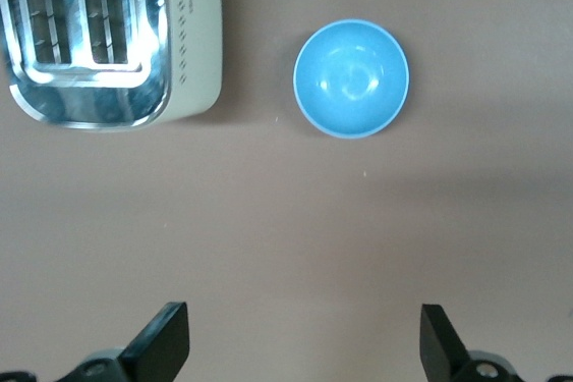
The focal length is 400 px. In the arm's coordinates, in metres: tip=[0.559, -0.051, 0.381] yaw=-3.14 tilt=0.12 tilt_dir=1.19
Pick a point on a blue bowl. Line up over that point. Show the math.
Blue bowl: pixel (351, 78)
Going straight down, the gripper lands at: (334, 167)
Offset right in the picture ≈ 0.023 m
Offset up in the picture ≈ 0.116 m
Picture right, in the arm's axes = (cos(yaw), sin(yaw)) = (cos(-3.14), sin(-3.14)) = (-1.000, -0.002)
Picture up, in the arm's axes = (-sin(yaw), cos(yaw)) = (0.002, -1.000)
Move = offset right × picture right + offset up × picture up = 0.023 × (-1.000, -0.002) + 0.116 × (0.002, -1.000) = (-0.023, -0.116) m
Goal = tip + move = (0.559, -0.051) + (-0.023, -0.116) = (0.536, -0.167) m
Length of the move = √((-0.023)² + (-0.116)²) = 0.118 m
Already lined up (within 0.02 m)? 0.118 ≥ 0.02, so no
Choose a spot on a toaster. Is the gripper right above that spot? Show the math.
Toaster: pixel (112, 26)
Going straight down, the gripper lands at: (334, 167)
Offset right in the picture ≈ -0.207 m
Offset up in the picture ≈ 0.164 m
Picture right, in the arm's axes = (cos(yaw), sin(yaw)) = (cos(-3.14), sin(-3.14)) = (-1.000, -0.002)
Picture up, in the arm's axes = (-sin(yaw), cos(yaw)) = (0.002, -1.000)
Move = offset right × picture right + offset up × picture up = -0.207 × (-1.000, -0.002) + 0.164 × (0.002, -1.000) = (0.207, -0.164) m
Goal = tip + move = (0.559, -0.051) + (0.207, -0.164) = (0.766, -0.215) m
Length of the move = √(0.207² + (-0.164)²) = 0.264 m
Lined up (within 0.02 m)? 0.264 ≥ 0.02, so no
